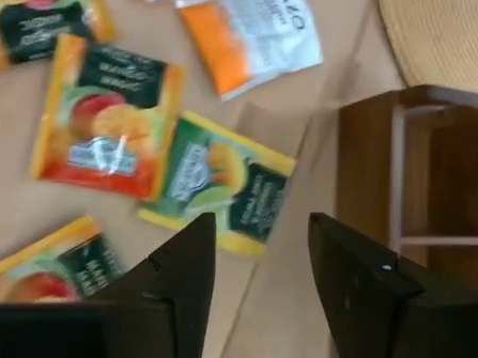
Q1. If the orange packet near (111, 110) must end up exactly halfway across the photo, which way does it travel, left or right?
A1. Right

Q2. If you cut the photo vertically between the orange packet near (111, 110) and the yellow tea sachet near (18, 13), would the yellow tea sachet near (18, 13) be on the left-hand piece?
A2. Yes

